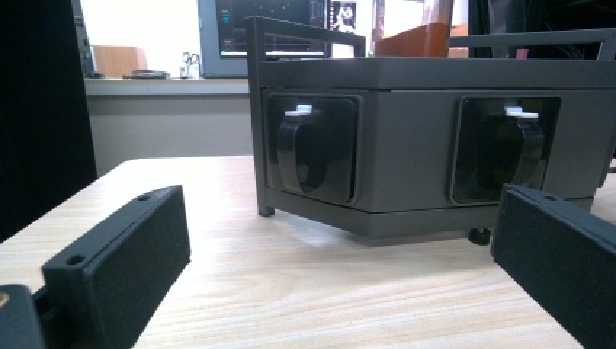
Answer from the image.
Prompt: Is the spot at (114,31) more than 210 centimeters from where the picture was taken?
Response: Yes

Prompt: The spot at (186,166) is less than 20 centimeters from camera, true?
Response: No

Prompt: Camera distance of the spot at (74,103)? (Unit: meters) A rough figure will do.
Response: Approximately 1.17 meters

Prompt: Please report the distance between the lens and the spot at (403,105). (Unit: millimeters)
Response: Approximately 233 millimeters

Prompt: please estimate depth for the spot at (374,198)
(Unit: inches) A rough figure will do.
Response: Approximately 10 inches

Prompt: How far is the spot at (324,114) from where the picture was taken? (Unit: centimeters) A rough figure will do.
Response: Approximately 26 centimeters

